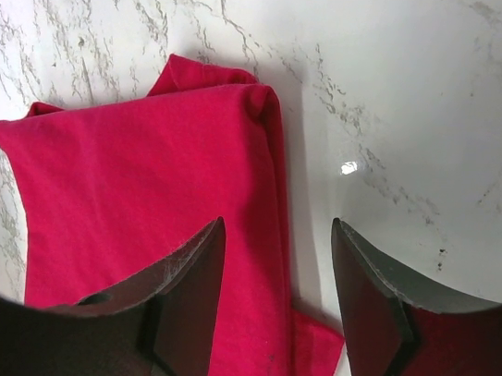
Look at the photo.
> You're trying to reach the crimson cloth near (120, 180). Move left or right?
left
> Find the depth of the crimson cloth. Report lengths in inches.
approximately 7.4 inches
